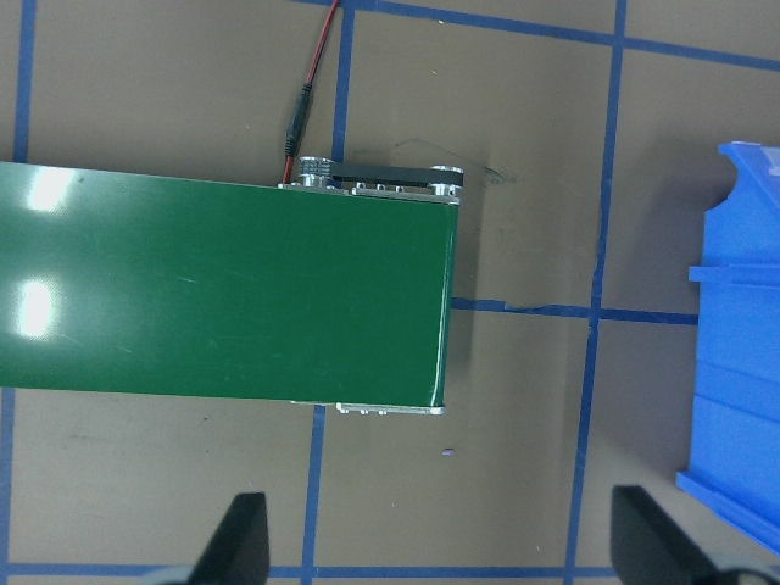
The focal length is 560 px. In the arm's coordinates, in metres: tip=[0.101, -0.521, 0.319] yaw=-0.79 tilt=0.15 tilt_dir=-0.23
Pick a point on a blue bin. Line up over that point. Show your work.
Blue bin: at (733, 474)
Where the gripper would land: (366, 370)
Error right in the picture ≈ 0.304 m
Error up in the picture ≈ -0.100 m
Picture right, in the arm's axes = (cos(yaw), sin(yaw)) = (cos(-0.79), sin(-0.79)) = (0.704, -0.710)
Picture up, in the arm's axes = (-sin(yaw), cos(yaw)) = (0.710, 0.704)
Move = error right · picture right + error up · picture up = 0.304 · (0.704, -0.710) + (-0.100) · (0.710, 0.704) = (0.143, -0.286) m
Goal = tip + move = (0.101, -0.521) + (0.143, -0.286) = (0.244, -0.807) m
Distance to move = √(0.143² + (-0.286)²) = 0.320 m
Already lined up (within 0.02 m)? 0.320 ≥ 0.02, so no
